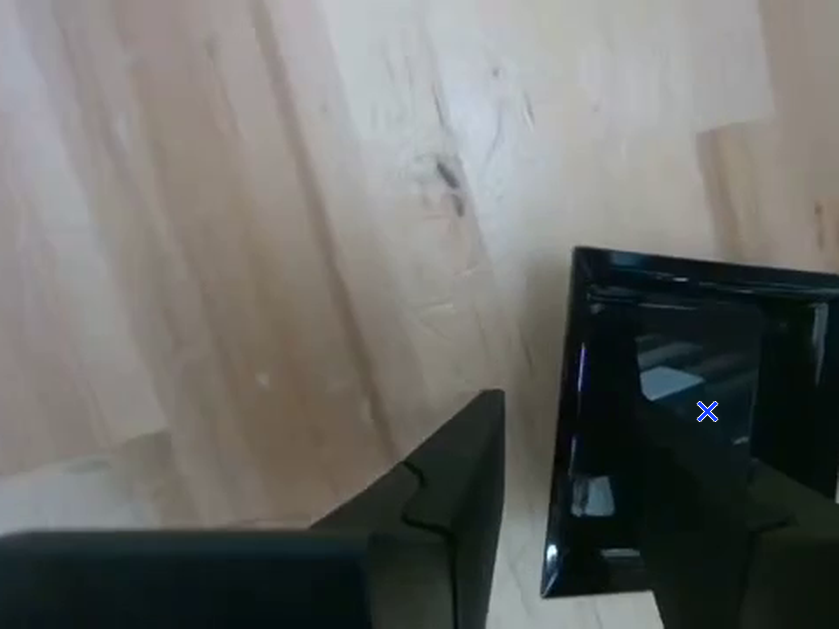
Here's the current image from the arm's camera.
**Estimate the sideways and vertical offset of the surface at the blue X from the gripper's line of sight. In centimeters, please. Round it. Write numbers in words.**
Three centimetres to the right, zero centimetres up

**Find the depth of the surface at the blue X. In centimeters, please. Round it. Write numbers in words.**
Eleven centimetres

